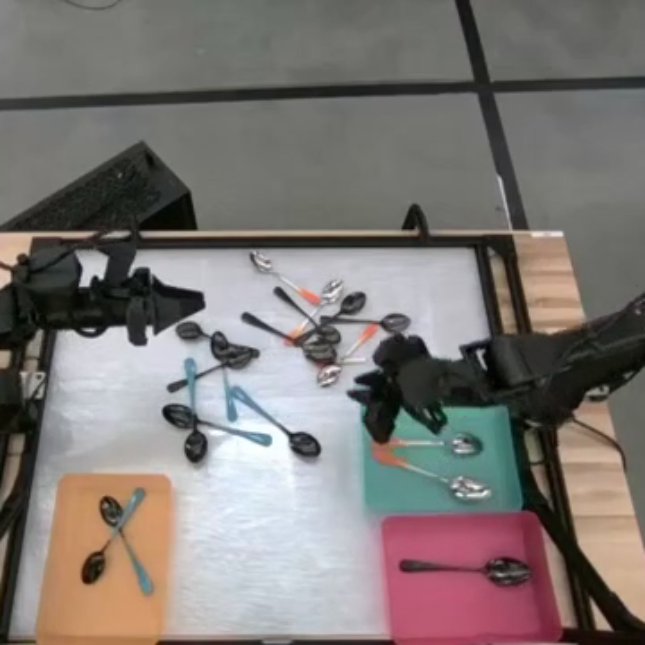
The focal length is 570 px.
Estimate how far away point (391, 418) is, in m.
0.781
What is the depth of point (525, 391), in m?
0.688
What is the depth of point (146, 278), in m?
0.848
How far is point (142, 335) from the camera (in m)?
0.687
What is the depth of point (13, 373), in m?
0.929
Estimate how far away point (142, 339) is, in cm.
68.9
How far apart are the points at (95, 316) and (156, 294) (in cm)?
8.6
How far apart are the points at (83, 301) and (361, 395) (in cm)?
41.0
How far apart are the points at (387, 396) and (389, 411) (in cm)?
2.8
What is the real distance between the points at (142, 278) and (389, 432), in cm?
41.8
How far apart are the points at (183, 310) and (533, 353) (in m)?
0.440
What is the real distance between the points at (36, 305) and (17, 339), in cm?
5.6
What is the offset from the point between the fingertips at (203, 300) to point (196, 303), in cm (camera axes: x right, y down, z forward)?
-0.7, 0.6, -2.4
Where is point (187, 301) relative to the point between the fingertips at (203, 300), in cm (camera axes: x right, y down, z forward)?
-1.8, 0.4, -3.0
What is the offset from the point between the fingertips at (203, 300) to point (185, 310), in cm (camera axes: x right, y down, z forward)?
-2.1, 1.5, -2.8
